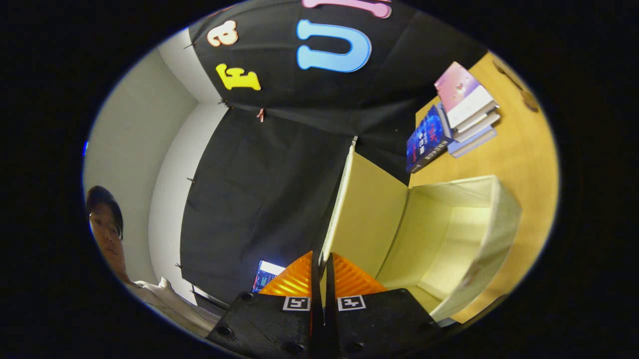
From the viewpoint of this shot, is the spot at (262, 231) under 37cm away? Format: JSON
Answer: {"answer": false}
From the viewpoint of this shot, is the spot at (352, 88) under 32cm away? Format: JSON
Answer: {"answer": false}
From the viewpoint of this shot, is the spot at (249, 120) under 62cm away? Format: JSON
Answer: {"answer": false}
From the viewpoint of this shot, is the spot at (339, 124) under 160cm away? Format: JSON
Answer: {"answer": true}
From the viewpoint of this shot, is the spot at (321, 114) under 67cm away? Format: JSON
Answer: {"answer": false}
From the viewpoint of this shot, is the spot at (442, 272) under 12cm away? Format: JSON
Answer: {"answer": false}
